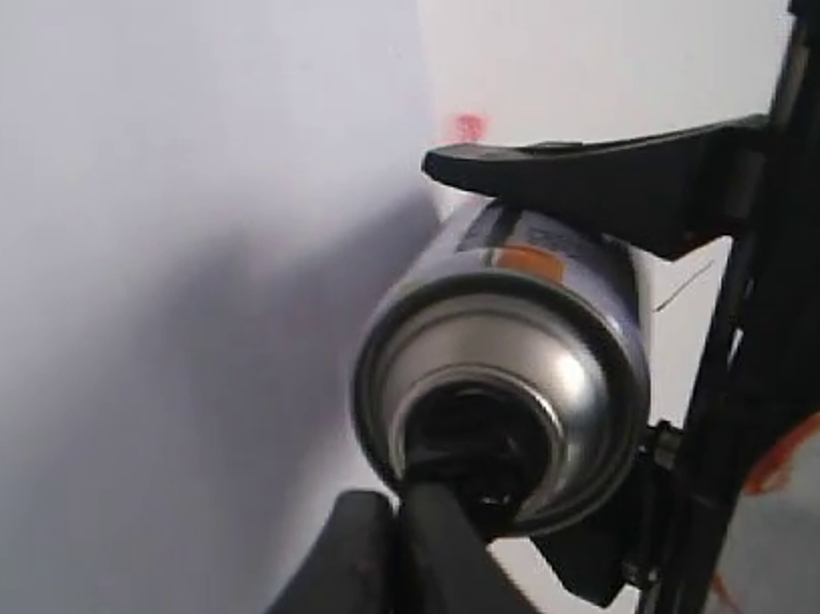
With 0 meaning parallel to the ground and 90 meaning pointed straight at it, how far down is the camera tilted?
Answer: ~38°.
